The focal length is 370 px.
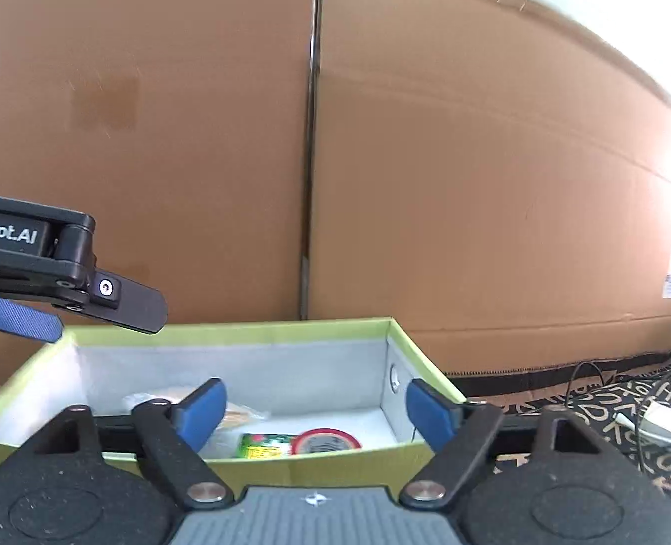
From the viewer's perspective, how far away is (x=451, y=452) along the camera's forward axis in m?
0.066

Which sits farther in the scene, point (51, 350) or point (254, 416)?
point (254, 416)

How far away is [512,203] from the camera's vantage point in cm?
33.0

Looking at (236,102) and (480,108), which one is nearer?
(236,102)

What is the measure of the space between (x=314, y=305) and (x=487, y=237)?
6.87 inches

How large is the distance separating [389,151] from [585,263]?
27.5 cm

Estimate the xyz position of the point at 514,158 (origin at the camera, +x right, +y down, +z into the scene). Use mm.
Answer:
(175, -113, 321)

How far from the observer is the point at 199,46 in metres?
0.248

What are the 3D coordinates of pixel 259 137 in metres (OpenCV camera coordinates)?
(-0.059, -0.108, 0.278)

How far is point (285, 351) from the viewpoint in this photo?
294 millimetres

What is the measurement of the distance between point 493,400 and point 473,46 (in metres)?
0.369

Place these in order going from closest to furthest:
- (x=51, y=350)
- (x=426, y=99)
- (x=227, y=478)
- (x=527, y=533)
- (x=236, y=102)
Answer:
(x=527, y=533)
(x=227, y=478)
(x=51, y=350)
(x=236, y=102)
(x=426, y=99)

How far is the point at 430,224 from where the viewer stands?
316 millimetres

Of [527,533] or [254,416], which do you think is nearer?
[527,533]

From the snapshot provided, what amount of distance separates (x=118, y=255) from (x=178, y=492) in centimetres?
27.1

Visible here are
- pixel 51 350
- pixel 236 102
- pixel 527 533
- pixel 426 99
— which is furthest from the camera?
pixel 426 99

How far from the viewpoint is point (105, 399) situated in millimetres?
266

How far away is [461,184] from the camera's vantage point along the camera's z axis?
31.5cm

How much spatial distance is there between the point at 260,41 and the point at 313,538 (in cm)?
32.0

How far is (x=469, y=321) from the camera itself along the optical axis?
13.61 inches

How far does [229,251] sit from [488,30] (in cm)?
33.4

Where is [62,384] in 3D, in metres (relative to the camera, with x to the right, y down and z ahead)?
(-0.210, 0.084, 0.219)

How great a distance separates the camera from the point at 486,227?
32.9 cm
